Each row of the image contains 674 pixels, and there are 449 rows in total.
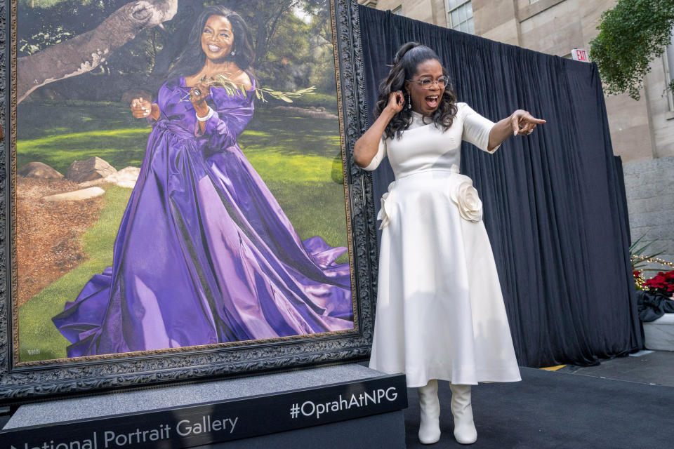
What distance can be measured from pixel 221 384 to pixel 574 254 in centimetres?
401

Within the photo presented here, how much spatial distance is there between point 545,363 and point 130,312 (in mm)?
3761

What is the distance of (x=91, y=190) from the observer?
2.43 metres

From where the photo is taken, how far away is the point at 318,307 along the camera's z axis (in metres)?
2.79

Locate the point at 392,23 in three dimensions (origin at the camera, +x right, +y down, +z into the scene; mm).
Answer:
(444, -1601, 4191)

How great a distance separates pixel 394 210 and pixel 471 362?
2.49 feet

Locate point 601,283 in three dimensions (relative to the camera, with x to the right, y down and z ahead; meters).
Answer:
(2.67, 0.60, 5.32)

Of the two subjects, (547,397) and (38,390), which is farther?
(547,397)

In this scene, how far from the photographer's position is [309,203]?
2.86 meters

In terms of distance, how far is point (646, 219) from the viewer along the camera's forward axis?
31.8 ft

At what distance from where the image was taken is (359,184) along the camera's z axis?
3002 millimetres

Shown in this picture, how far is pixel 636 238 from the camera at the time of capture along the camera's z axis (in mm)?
9938

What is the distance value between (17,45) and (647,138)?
10293 mm

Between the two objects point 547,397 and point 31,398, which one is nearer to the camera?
point 31,398

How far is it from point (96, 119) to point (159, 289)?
86 cm

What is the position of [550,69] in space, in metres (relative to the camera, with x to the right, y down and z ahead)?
(2.18, -1.59, 5.40)

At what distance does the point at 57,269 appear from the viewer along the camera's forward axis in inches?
92.4

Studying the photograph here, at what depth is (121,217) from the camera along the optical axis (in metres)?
2.47

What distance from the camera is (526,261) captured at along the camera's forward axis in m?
4.77

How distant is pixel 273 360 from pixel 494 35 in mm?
12108

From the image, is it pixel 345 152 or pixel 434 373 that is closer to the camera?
pixel 434 373
